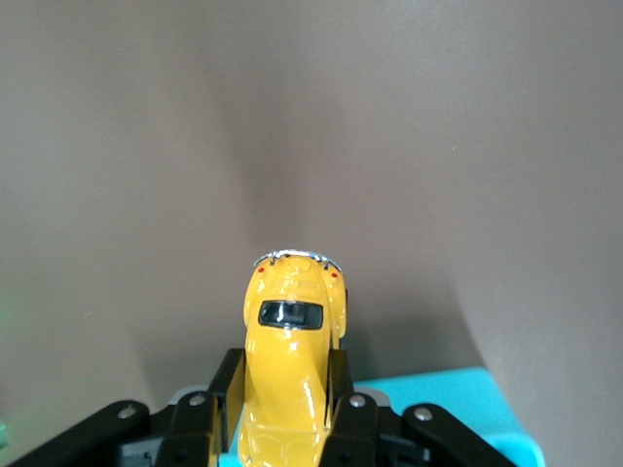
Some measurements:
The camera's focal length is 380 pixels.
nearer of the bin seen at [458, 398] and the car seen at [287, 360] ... car
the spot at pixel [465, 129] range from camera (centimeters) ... 28.8
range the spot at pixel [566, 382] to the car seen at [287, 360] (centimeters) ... 27.7
